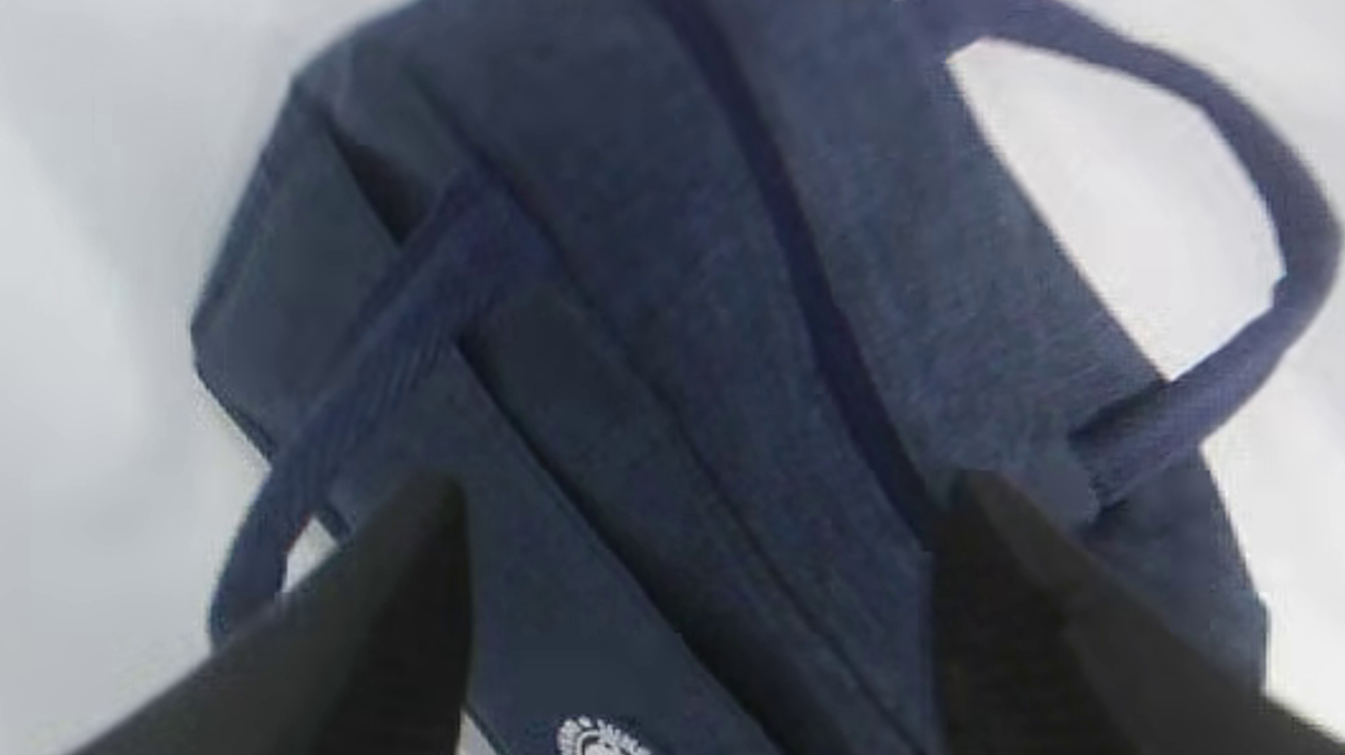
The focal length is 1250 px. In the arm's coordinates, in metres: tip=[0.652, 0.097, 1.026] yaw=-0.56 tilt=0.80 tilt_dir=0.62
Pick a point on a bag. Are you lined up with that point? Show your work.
Bag: at (708, 242)
Spot straight below the gripper: (346, 646)
Error right in the picture ≈ 0.031 m
Error up in the picture ≈ 0.060 m
Picture right, in the arm's axes = (cos(yaw), sin(yaw)) = (cos(-0.56), sin(-0.56)) = (0.847, -0.531)
Picture up, in the arm's axes = (-sin(yaw), cos(yaw)) = (0.531, 0.847)
Move = error right · picture right + error up · picture up = 0.031 · (0.847, -0.531) + 0.060 · (0.531, 0.847) = (0.058, 0.034) m
Target = tip + move = (0.652, 0.097) + (0.058, 0.034) = (0.710, 0.131) m
Distance to move = √(0.058² + 0.034²) = 0.067 m
Lined up (within 0.02 m)? 0.067 ≥ 0.02, so no
